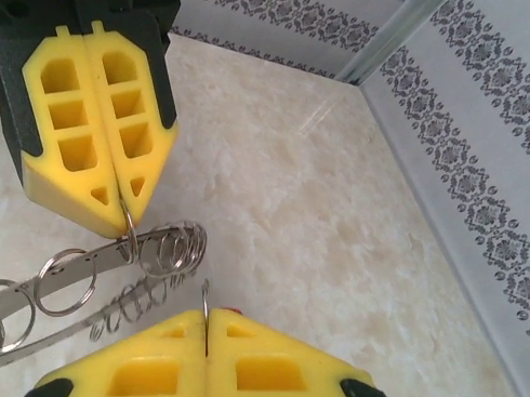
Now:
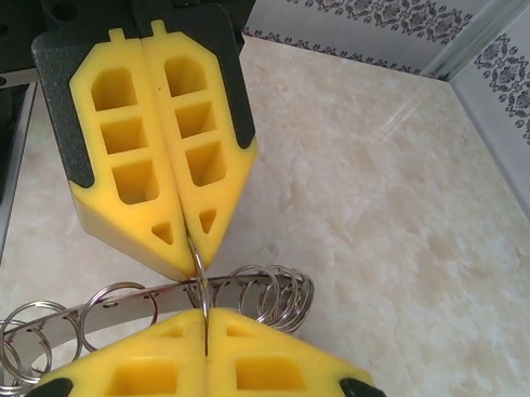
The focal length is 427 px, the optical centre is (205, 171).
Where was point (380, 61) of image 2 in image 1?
[299, 64]
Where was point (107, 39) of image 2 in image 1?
[54, 34]
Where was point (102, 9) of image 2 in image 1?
[47, 7]
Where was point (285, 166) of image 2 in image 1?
[210, 159]
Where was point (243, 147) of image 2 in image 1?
[167, 128]
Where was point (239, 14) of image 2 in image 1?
[165, 18]
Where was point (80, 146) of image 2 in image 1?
[29, 121]
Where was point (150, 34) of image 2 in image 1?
[91, 31]
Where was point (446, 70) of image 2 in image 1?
[356, 76]
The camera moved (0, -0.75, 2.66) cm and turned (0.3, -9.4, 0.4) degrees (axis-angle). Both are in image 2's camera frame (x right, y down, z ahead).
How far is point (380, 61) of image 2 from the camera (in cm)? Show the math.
Same point in image 1: (299, 64)
Lens distortion: small
Corrected for the turn = (299, 64) rotated by (-0.3, 9.4, -0.4) degrees = (375, 60)
Parallax in x = 375 − 380 = -5 px, too small to triangulate
Estimated depth ≈ 83.4 cm
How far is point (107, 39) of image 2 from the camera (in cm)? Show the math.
Same point in image 1: (54, 34)
Lens distortion: small
Corrected for the turn = (54, 34) rotated by (-0.3, 9.4, -0.4) degrees = (128, 43)
Parallax in x = 128 − 107 = 21 px
Pixels from centre = 128 − 205 = -77 px
Depth = (focal length × move right − pixels from centre × move ahead) / parallax = (427 × 0 − (-77) × 2.66) / 21 = (0 − (-204.82)) / 21 = 204.82 / 21 = 9.8 cm
